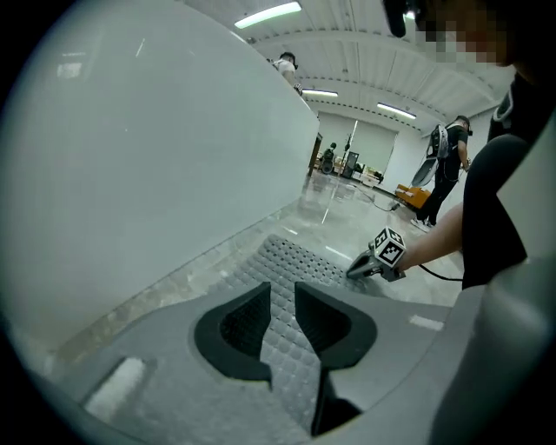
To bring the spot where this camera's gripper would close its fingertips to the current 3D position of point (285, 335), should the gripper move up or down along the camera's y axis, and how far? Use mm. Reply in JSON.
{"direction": "down", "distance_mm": 190}

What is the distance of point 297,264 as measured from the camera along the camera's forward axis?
40.2 cm

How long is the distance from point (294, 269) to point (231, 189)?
305 millimetres

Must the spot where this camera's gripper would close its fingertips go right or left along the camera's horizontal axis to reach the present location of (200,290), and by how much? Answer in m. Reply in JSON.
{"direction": "left", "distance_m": 0.201}

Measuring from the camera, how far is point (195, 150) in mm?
222

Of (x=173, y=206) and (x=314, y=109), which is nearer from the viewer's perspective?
(x=173, y=206)

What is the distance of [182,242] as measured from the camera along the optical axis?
278 mm

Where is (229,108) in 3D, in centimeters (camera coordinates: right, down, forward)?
(-11.6, -25.0, 23.5)

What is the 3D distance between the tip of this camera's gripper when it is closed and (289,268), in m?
0.293

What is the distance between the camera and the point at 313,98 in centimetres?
421.5

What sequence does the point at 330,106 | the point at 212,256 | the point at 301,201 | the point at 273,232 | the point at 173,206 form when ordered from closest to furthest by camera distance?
1. the point at 173,206
2. the point at 212,256
3. the point at 273,232
4. the point at 301,201
5. the point at 330,106

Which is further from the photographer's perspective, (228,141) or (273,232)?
(273,232)

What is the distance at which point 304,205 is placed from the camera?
906 millimetres

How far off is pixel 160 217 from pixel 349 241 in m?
0.718

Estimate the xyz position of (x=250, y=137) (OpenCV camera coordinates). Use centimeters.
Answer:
(-8.7, -23.1, 33.7)

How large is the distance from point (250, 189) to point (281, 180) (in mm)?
225

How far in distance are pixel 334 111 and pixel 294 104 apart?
5869 millimetres

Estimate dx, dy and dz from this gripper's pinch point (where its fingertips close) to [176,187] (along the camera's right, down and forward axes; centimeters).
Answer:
(-21.8, -11.5, 11.0)

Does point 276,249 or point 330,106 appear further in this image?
point 330,106

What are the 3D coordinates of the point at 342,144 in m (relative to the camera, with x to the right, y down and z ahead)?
(2.514, -2.987, 4.636)

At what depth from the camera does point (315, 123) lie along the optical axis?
27.55 inches

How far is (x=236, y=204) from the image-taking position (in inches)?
16.25

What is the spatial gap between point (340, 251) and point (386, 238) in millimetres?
246

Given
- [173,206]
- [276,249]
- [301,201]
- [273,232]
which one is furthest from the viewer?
[301,201]

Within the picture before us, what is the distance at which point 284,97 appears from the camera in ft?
1.185

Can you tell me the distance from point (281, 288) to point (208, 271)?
201 mm

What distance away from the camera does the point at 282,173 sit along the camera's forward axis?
61.3 cm
